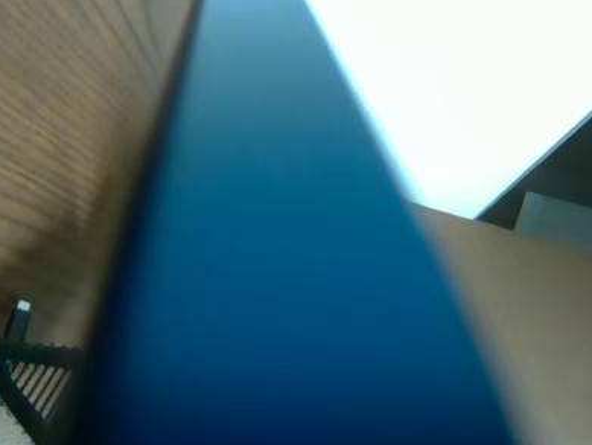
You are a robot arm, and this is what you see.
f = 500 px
What distance separates point (95, 96) from point (458, 186), in centimeters? A rough figure will do. Answer in JSON. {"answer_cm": 68}
What distance separates point (110, 2) from point (493, 29), in centimeters? A rough figure will do. Answer in JSON. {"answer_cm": 34}
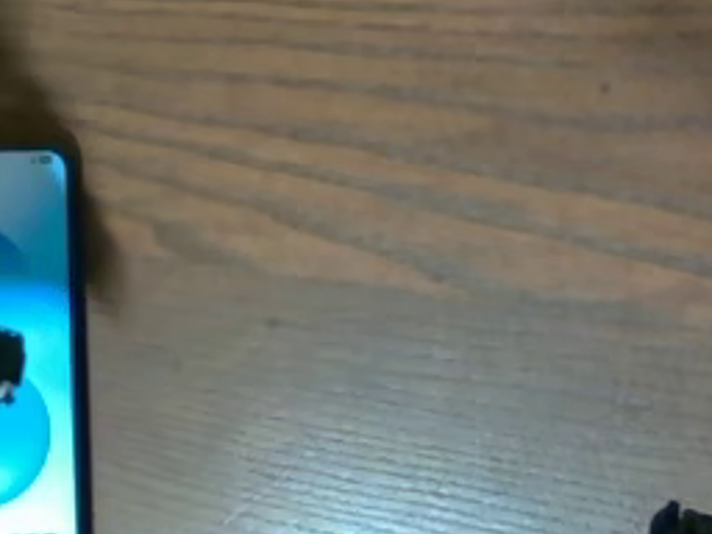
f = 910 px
What distance separates point (438, 337) from point (671, 379), in centimeters? A rough figure will do. Answer in JSON. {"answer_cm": 6}
What distance separates point (87, 424) from point (324, 474), in centimeters? A rough figure will do. Answer in JSON. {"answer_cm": 9}
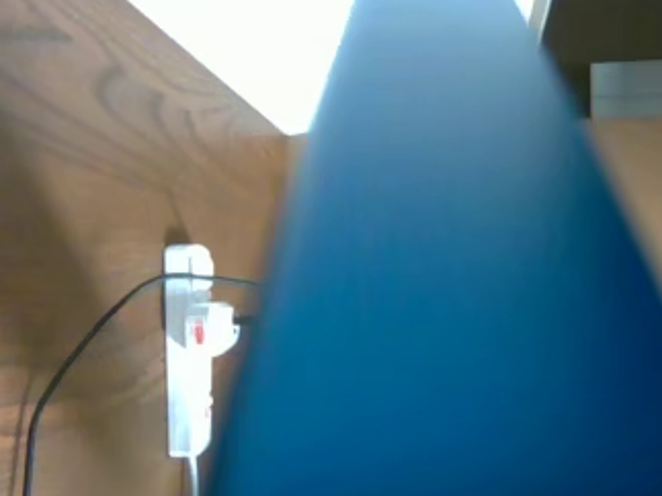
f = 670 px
What distance separates point (242, 187) from point (236, 128), in centimeters? A rough figure will do. Answer in JSON. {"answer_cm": 8}
What distance separates point (35, 427) from point (275, 56), in centimeters? A rough figure will do. Answer in JSON. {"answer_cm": 47}
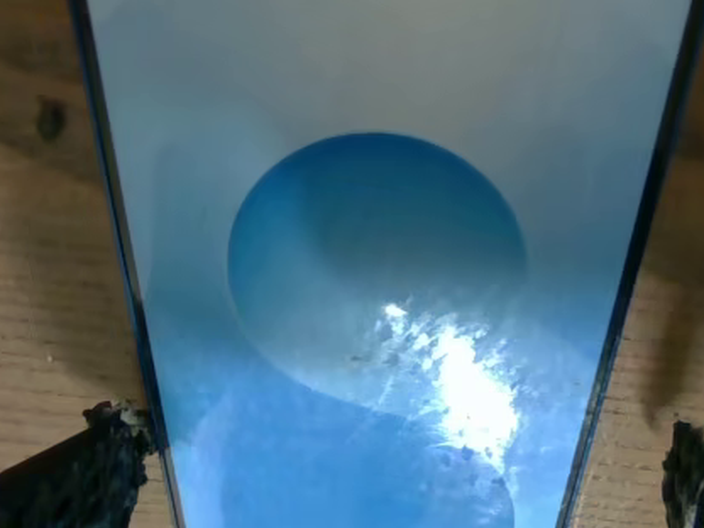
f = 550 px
What distance separates point (68, 170) from point (532, 488), in centimeters? A rough figure will do. Answer in JSON. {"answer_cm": 10}
What distance separates point (500, 44) from point (205, 522), in centimeters? A rough figure will do. Answer in JSON. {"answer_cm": 10}
